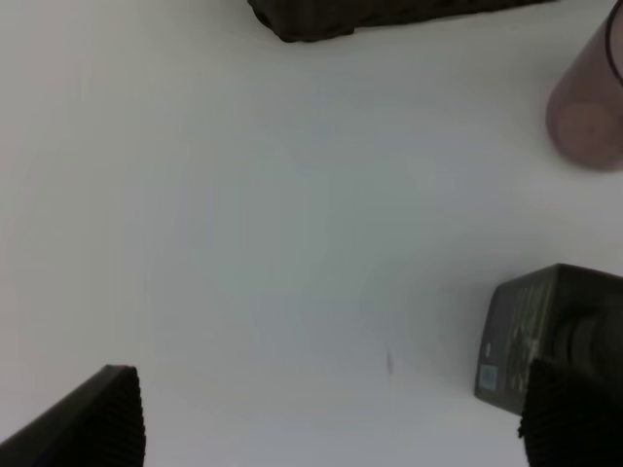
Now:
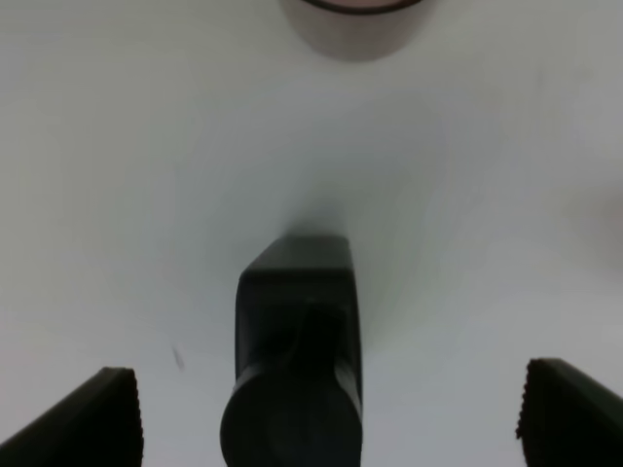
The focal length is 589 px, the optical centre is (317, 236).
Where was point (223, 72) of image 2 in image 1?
[513, 159]
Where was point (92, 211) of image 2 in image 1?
[391, 228]
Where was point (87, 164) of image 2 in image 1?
[397, 195]
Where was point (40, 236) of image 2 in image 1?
[347, 236]
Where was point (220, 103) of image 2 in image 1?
[505, 179]
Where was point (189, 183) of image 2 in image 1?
[468, 227]
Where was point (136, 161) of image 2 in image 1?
[434, 203]
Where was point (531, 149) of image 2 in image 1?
out of view
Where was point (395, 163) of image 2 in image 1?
out of view
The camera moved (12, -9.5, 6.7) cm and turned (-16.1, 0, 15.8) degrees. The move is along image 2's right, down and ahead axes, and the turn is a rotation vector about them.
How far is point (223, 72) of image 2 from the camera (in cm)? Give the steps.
Same point in image 1: (513, 159)
Lens distortion: small
With the camera's turn undone = (513, 159) rotated by (16.1, 0, -15.8) degrees = (476, -76)
Shift in x = 476 - 223 = 253 px
Pixels from centre = 476 - 317 = 159 px
Depth = (focal length × move right - pixels from centre × move ahead) / shift = (589 × 12 - 159 × 6.7) / 253 = (7068 - 1065.3) / 253 = 6002.7 / 253 = 23.7 cm
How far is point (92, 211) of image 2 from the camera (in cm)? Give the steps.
Same point in image 1: (391, 228)
Lens distortion: small
With the camera's turn undone = (391, 228) rotated by (16.1, 0, -15.8) degrees = (366, 38)
Shift in x = 366 - 92 = 274 px
Pixels from centre = 366 - 317 = 49 px
Depth = (focal length × move right - pixels from centre × move ahead) / shift = (589 × 12 - 49 × 6.7) / 274 = (7068 - 328.3) / 274 = 6739.7 / 274 = 24.6 cm
